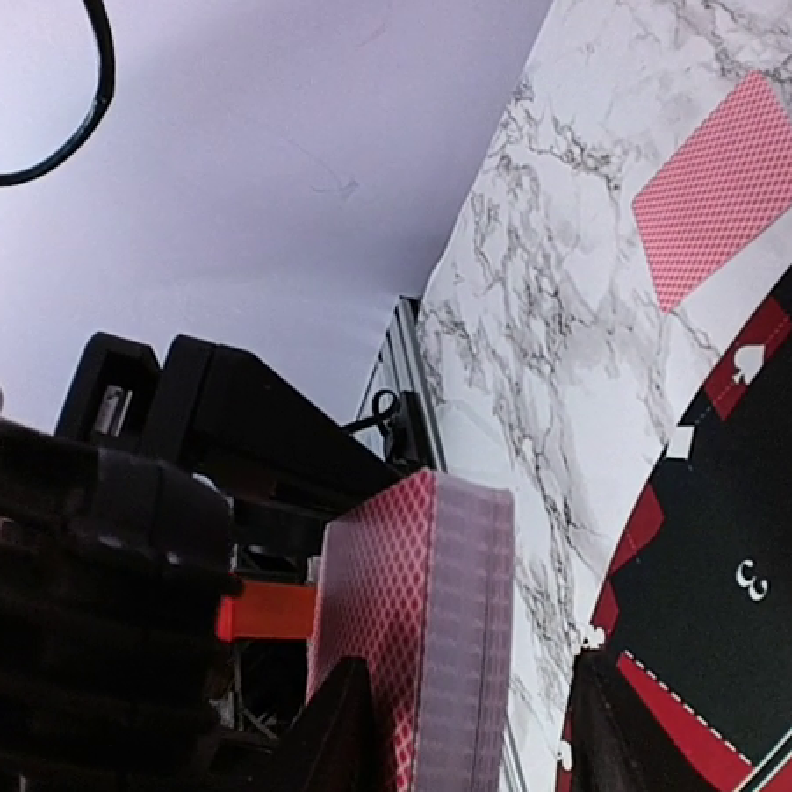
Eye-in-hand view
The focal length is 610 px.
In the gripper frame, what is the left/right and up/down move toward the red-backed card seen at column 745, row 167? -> 10.2 centimeters to the right and 6.9 centimeters up.
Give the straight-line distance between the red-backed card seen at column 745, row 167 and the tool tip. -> Approx. 19.4 centimeters.
